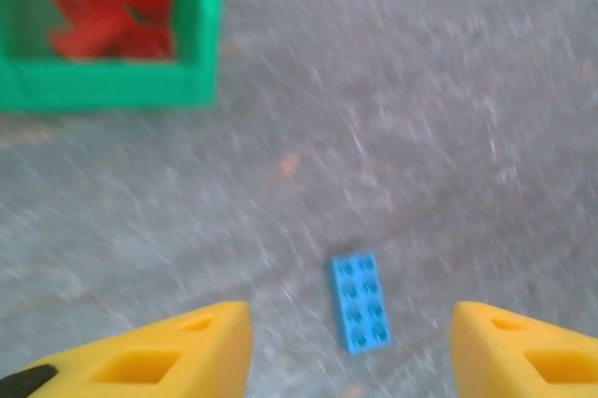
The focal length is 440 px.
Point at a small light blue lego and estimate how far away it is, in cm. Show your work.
Location: (364, 329)
Edges: (348, 254), (368, 350)
Size in pixels = √((368 - 348)² + (350 - 254)²) = 98 px
Physical size ≈ 6.5 cm
Distance = focal length × physical size / size in pixels = 440 × 6.5 / 98 = 29.2 cm
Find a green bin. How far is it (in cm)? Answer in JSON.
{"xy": [31, 79], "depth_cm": 24.3}
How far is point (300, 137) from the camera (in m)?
0.342
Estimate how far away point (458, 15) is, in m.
0.438
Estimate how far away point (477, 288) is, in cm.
36.6
